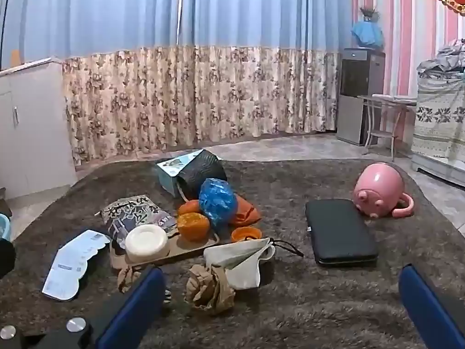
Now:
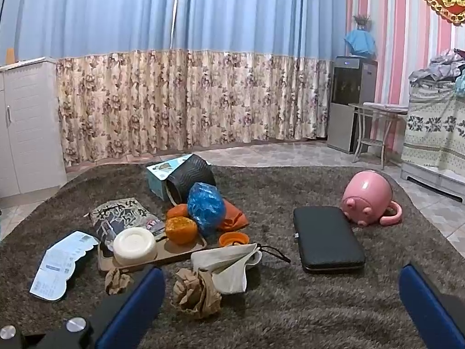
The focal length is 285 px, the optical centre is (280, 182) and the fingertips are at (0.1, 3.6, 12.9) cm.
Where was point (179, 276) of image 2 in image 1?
[192, 272]
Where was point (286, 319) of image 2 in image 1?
[300, 313]
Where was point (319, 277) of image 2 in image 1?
[333, 270]
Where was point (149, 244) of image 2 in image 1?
[161, 240]
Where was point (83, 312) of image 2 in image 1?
[93, 311]
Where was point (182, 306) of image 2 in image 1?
[196, 303]
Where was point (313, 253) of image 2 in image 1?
[326, 246]
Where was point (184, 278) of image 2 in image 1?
[198, 274]
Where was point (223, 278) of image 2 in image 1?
[237, 273]
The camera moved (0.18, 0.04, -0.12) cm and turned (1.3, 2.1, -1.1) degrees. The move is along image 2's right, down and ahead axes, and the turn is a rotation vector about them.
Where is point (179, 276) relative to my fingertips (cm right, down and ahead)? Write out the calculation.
Same point in image 1: (192, 272)
Lens distortion: too large to triangulate
Depth by eye ≈ 25.0 cm
Right of the camera ≈ -9.6 cm
Down from the camera ≈ 9.0 cm
Offset = (right, down, depth) − fingertips = (-9.6, 9.0, 25.0) − (0.1, 3.6, 12.9) = (-9.7, 5.4, 12.1) cm
If I closed now, would that point be between the fingertips? no
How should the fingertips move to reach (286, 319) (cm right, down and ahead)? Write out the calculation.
Same point in image 1: (300, 313)
Lens distortion: too large to triangulate
Depth by eye ≈ 25.4 cm
Right of the camera ≈ 0.6 cm
Down from the camera ≈ 13.3 cm
Offset = (right, down, depth) − fingertips = (0.6, 13.3, 25.4) − (0.1, 3.6, 12.9) = (0.5, 9.7, 12.5) cm
If I closed now, would that point be between the fingertips? no
